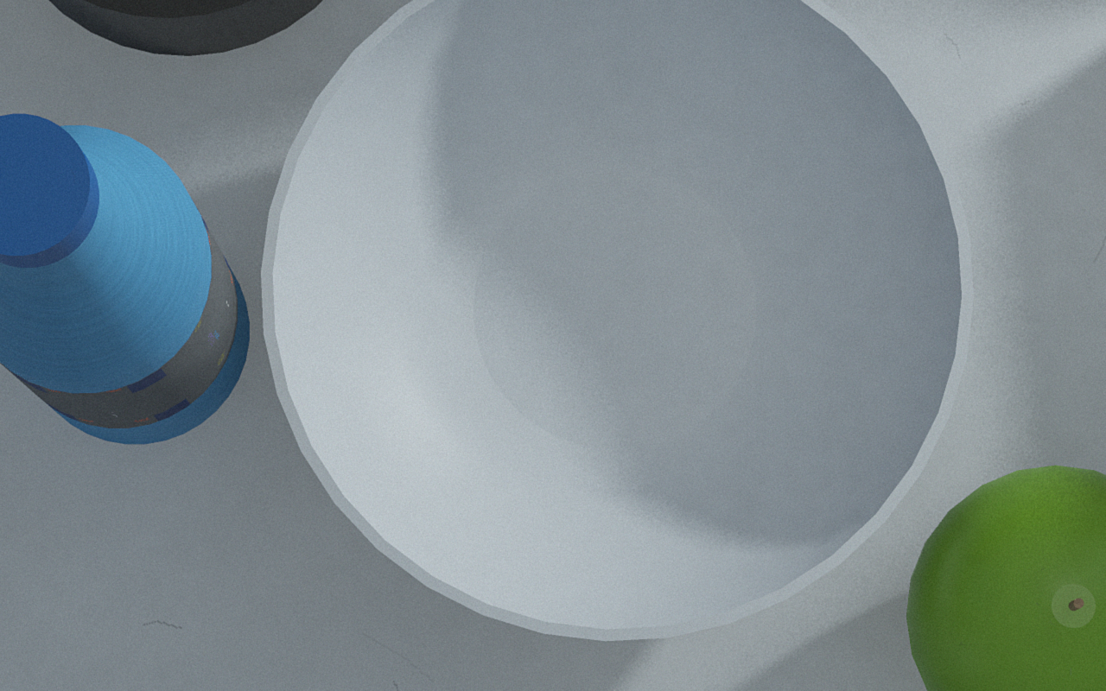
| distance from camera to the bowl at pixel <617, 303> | 1050 millimeters |
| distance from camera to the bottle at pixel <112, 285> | 882 millimeters |
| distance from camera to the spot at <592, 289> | 1050 millimeters |
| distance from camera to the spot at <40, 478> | 1048 millimeters |
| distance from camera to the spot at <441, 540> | 1017 millimeters |
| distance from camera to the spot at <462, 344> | 1048 millimeters |
